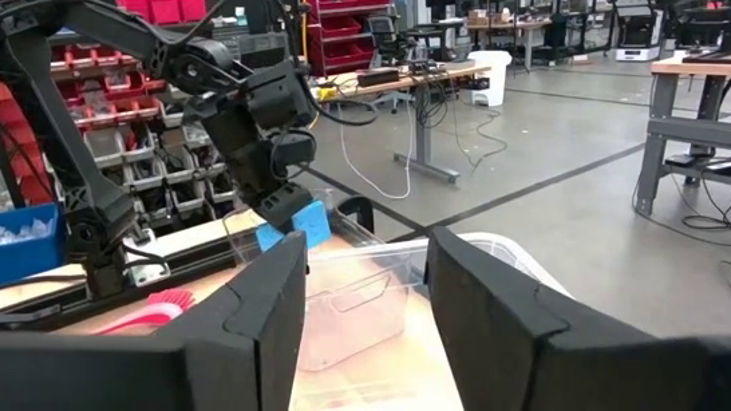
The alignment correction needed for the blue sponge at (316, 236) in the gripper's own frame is 0.02 meters to the left and 0.21 meters down.
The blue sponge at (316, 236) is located 0.45 meters from the end effector's fingertips.
